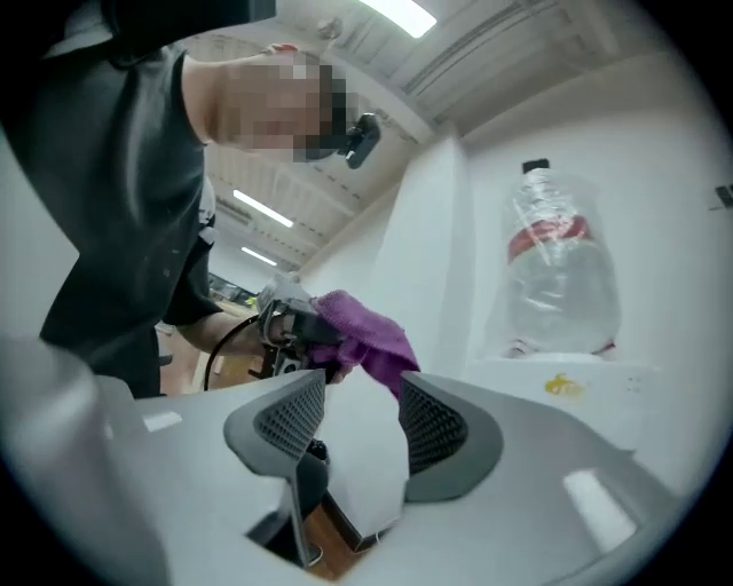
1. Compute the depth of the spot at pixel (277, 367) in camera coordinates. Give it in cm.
Depth: 20.3 centimetres.
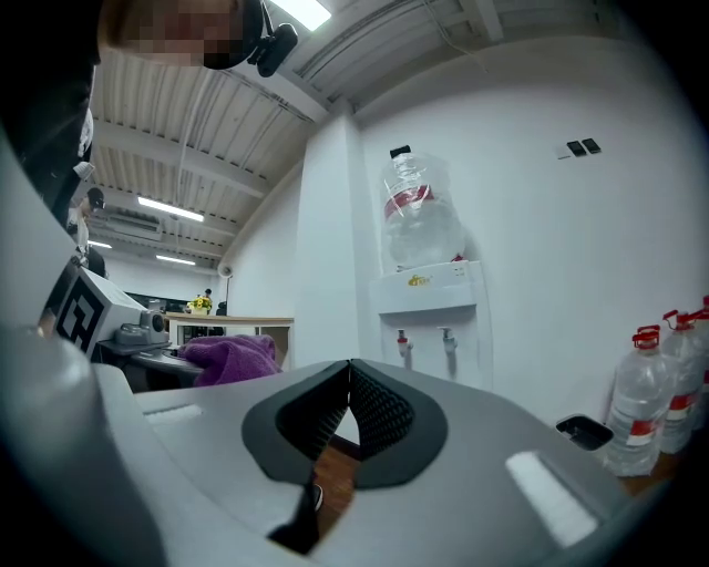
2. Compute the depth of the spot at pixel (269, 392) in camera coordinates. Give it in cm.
Depth: 6.2 centimetres.
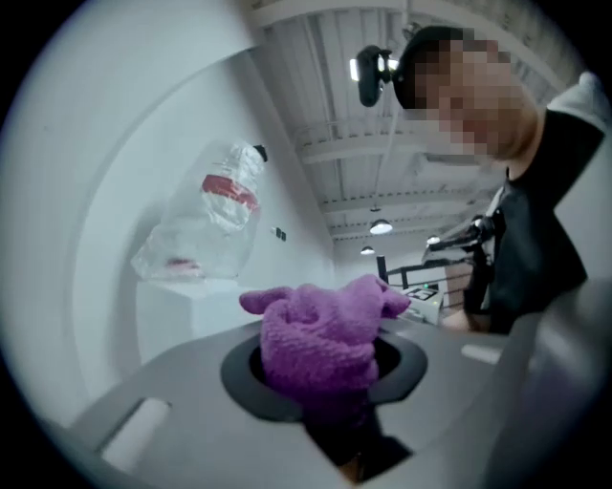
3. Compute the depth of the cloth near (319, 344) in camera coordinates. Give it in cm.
Depth: 6.0 centimetres.
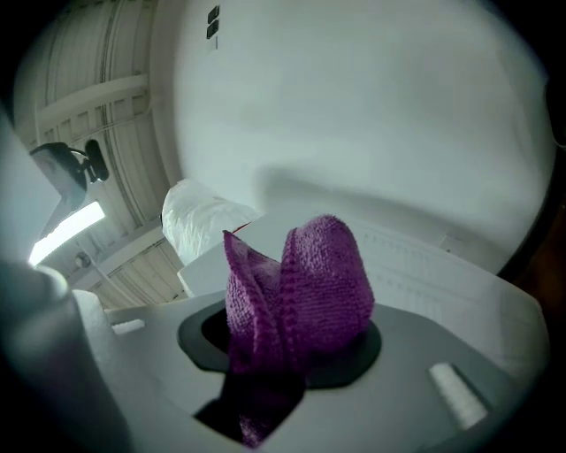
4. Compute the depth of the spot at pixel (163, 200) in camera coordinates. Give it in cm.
Depth: 162.9 centimetres.
